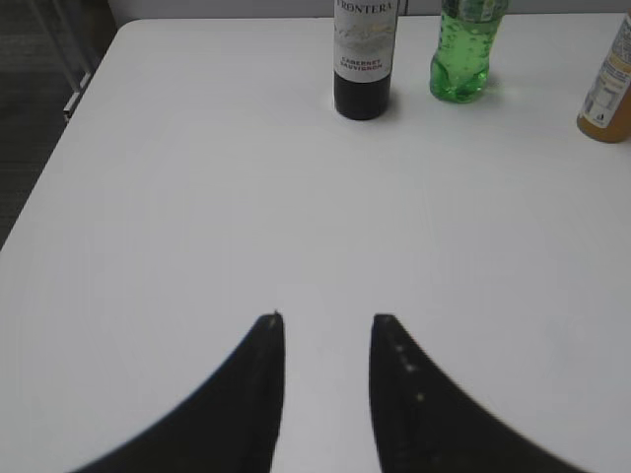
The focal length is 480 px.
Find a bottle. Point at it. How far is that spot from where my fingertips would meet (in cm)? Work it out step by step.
Where the fingertips would meet: at (327, 353), depth ~ 12.0 cm
Bottle: at (365, 22), depth ~ 47.2 cm
Forward = object depth - fingertip depth = 47.2 - 12.0 = 35.2 cm
Right of the fingertips ~ 4.3 cm
Down from the fingertips ~ -22.7 cm
Total distance = sqrt(forward**2 + right**2 + down**2) = sqrt(35.2**2 + 4.3**2 + (-22.7)**2) = 42.1 cm
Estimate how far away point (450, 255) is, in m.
0.431
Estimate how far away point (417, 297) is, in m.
0.405
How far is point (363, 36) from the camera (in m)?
0.485
